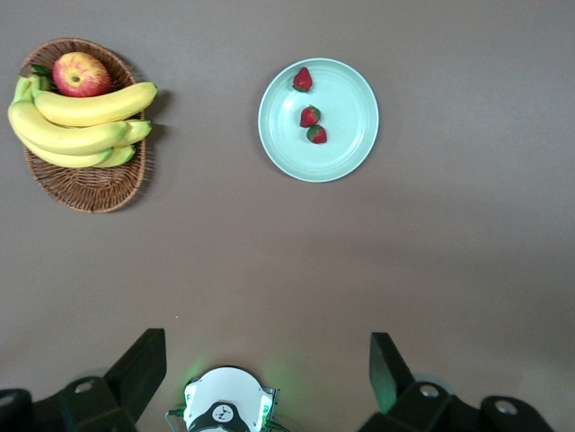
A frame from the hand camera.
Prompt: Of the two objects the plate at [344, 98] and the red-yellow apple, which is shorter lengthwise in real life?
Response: the red-yellow apple

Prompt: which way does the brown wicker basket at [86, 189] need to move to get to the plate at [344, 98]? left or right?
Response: right

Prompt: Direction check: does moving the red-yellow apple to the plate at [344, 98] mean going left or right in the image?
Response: right

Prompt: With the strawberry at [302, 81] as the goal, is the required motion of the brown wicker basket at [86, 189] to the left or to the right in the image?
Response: right

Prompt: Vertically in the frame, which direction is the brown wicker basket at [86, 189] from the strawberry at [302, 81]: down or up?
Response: down

